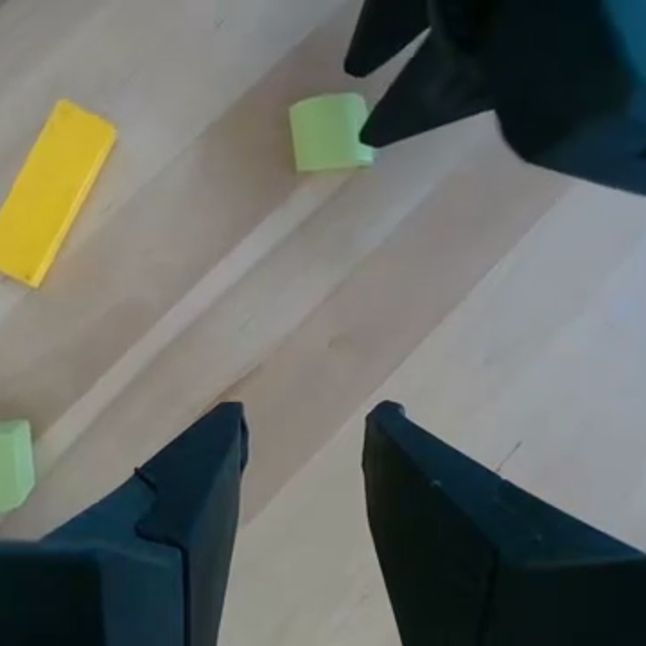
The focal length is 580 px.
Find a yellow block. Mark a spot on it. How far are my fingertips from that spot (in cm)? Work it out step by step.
Where the fingertips would meet: pixel (300, 431), depth ≈ 11.0 cm
Yellow block: pixel (76, 137), depth ≈ 23.9 cm
Ahead = object depth - fingertip depth = 23.9 - 11.0 = 12.9 cm
Right of the fingertips ≈ -8.0 cm
Down from the fingertips ≈ -9.9 cm
Straight-line distance = √(ahead² + right² + down²) = √(12.9² + (-8.0)² + (-9.9)²) = 18.1 cm
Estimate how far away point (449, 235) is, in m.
0.281
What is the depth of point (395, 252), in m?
0.276
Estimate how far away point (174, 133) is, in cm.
25.8
